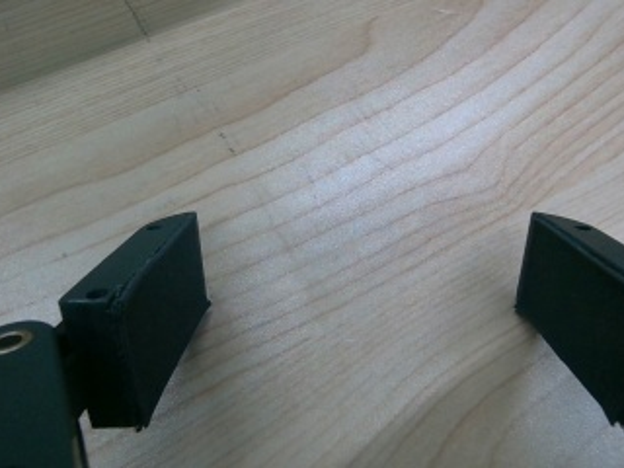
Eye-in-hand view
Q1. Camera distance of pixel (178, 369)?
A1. 9.6 centimetres

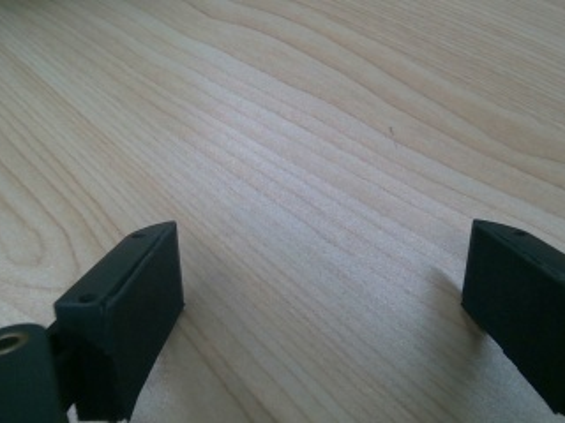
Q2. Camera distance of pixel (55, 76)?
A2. 14.7 centimetres

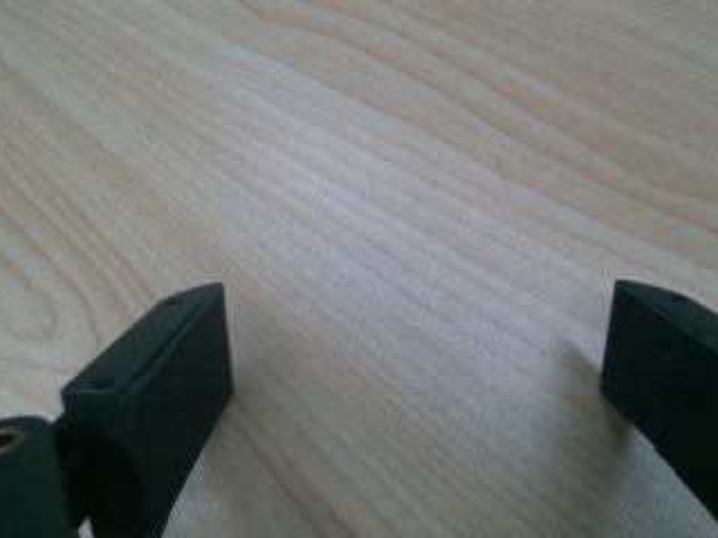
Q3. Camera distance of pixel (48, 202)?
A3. 12.8 centimetres

